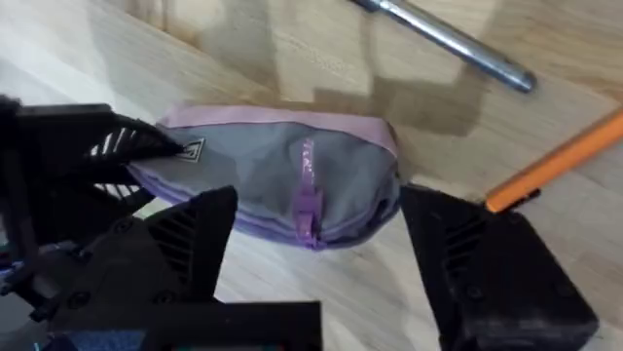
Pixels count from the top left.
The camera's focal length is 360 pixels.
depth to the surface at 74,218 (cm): 23.7
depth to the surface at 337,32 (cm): 23.7
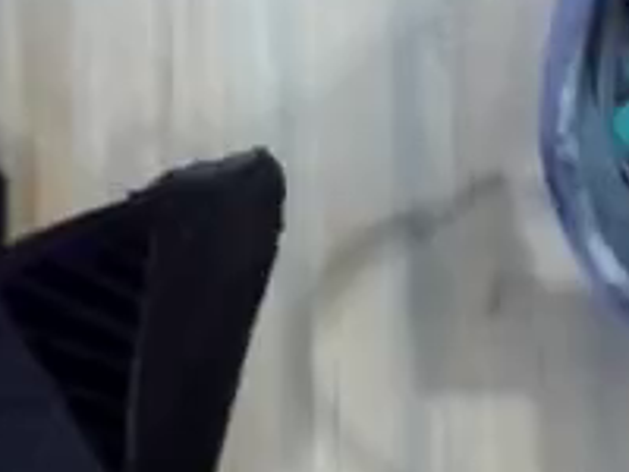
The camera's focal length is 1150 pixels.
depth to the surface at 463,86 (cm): 42.7
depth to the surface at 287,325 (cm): 46.0
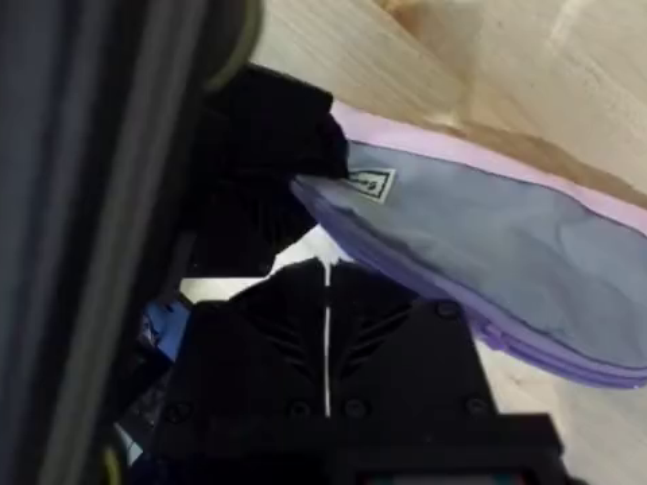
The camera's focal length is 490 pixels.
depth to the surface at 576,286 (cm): 20.7
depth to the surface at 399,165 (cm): 24.4
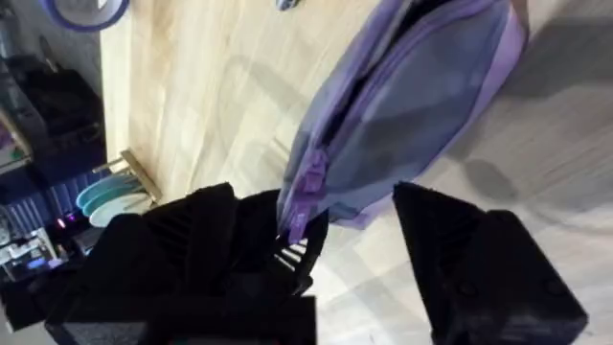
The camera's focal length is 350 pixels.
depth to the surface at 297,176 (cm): 20.8
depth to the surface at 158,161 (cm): 64.2
